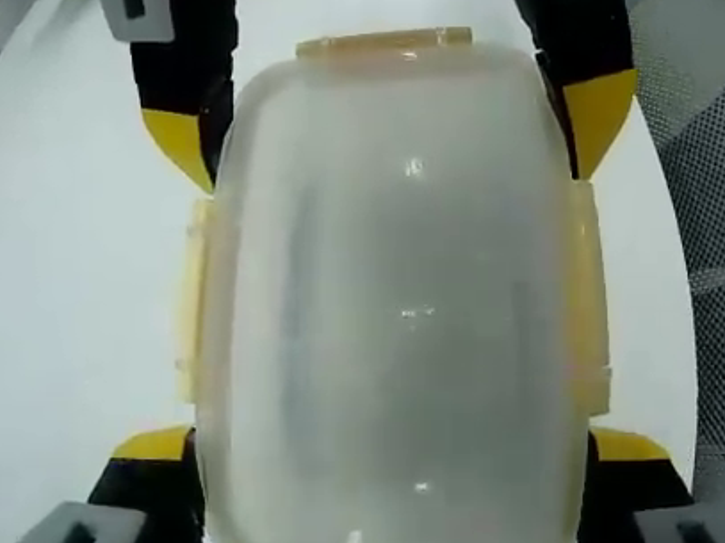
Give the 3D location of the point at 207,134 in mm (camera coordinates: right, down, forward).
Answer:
(-49, -41, 105)

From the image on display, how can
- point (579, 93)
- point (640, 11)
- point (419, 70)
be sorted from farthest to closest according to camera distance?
point (640, 11), point (419, 70), point (579, 93)

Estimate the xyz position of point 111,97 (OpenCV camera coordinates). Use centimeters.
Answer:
(-23.4, -15.2, 25.9)

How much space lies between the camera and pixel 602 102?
7.6 cm

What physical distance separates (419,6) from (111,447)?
35.4cm

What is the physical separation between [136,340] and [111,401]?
0.05 metres

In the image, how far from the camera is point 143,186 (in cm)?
21.8

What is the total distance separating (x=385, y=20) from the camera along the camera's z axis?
0.21 meters

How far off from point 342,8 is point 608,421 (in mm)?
295

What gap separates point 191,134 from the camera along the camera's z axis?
4.01 inches

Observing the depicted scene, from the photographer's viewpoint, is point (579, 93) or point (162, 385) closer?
point (579, 93)

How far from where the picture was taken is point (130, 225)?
21.3 centimetres

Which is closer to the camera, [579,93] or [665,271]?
[579,93]

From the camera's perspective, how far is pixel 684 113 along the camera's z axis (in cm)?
15.6

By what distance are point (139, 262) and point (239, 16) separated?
20.3 cm

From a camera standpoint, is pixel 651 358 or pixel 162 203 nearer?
pixel 651 358

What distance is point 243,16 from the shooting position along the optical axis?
240 mm

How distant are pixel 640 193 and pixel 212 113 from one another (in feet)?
0.63

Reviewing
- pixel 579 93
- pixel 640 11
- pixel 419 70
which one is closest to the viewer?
pixel 579 93

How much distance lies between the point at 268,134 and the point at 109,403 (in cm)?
19.4

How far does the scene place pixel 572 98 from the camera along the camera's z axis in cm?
7.8

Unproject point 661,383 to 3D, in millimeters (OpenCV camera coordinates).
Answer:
(137, 55, 129)

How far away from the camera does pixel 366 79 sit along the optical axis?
13.6 cm
